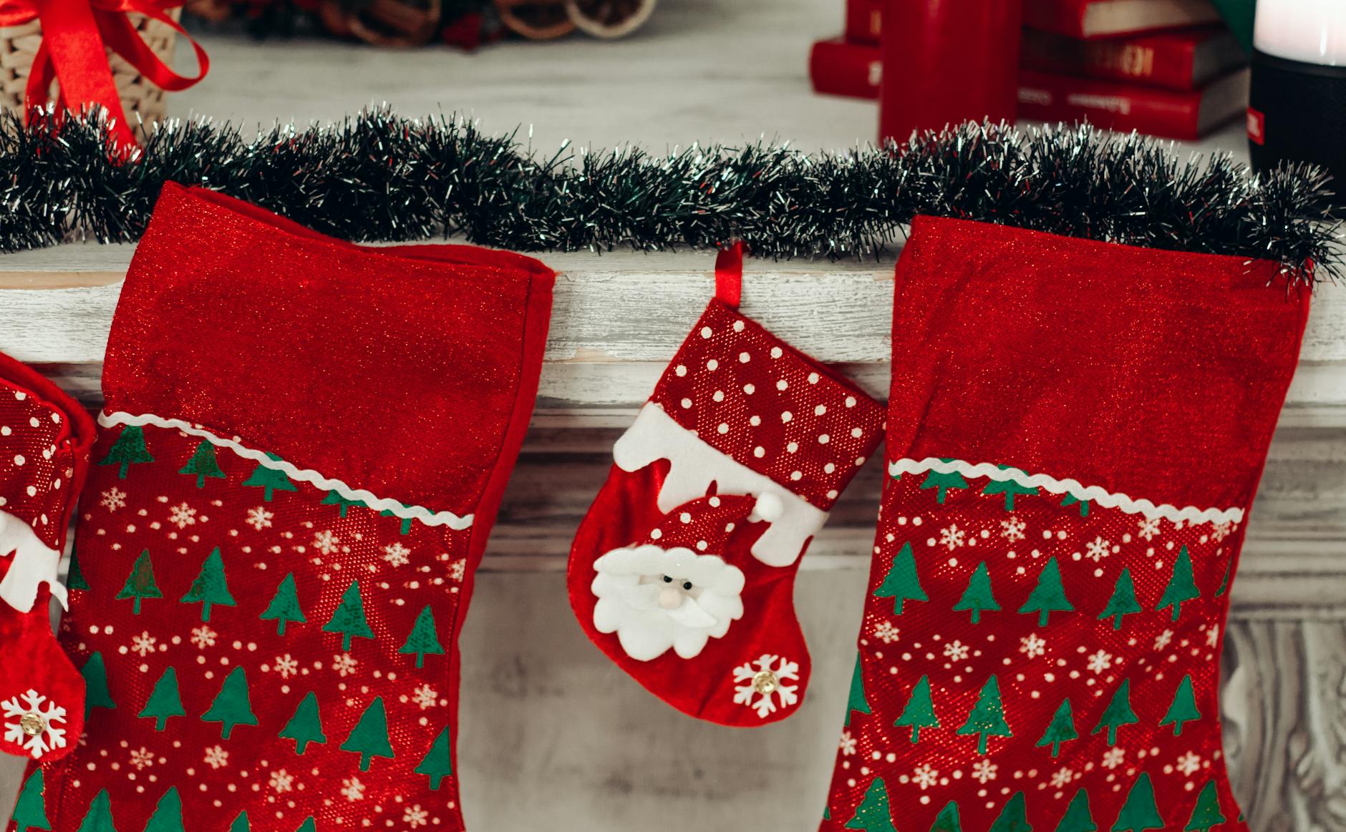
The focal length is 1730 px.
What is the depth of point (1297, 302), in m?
0.662
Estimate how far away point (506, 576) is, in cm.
86.3
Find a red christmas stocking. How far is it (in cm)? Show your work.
Position in the image: (717, 518)
Edge pixels: (673, 703), (734, 255)
Size in pixels = √((734 - 673)² + (703 - 255)²) = 452 px
Real size ≈ 18.1 cm
Distance from the camera = focal length × real size / size in pixels = 1730 × 18.1 / 452 = 69.3 cm
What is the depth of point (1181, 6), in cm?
79.6
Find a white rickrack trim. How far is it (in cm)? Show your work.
Position in the image: (295, 471)
Edge pixels: (99, 414), (467, 527)
Size in pixels = √((467 - 99)² + (527 - 414)²) = 385 px
Real size ≈ 15.3 cm
Distance from the camera = focal length × real size / size in pixels = 1730 × 15.3 / 385 = 68.8 cm
